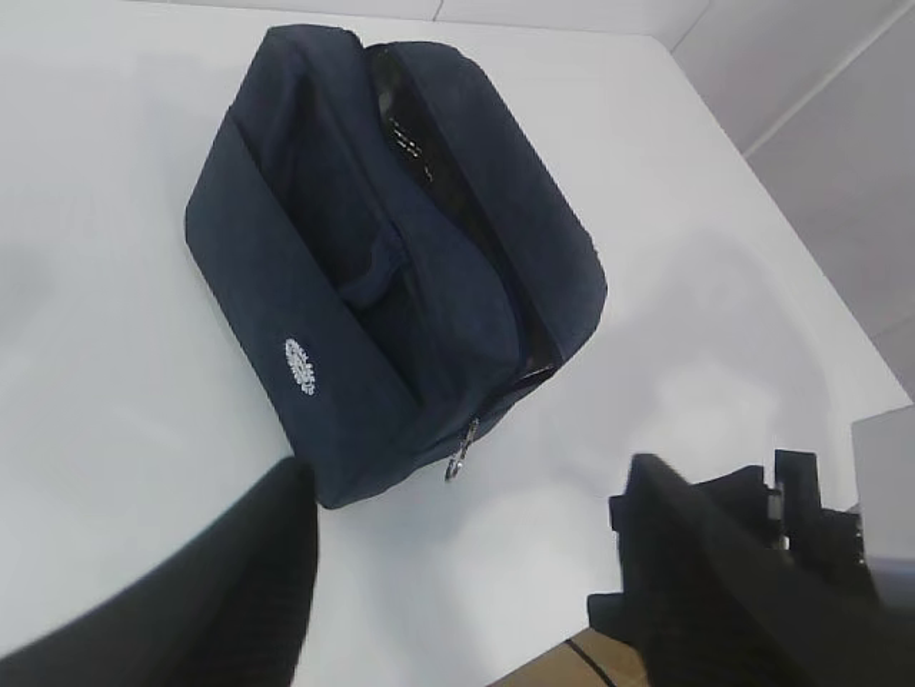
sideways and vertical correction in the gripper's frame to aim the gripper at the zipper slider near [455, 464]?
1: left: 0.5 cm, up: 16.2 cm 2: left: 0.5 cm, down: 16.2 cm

2

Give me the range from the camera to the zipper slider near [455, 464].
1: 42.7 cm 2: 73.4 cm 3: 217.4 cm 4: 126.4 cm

1

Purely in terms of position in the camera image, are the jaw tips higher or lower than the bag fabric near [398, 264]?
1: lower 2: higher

1

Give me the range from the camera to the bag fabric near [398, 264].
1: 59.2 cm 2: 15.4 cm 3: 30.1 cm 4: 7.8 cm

3

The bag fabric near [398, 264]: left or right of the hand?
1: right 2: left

2

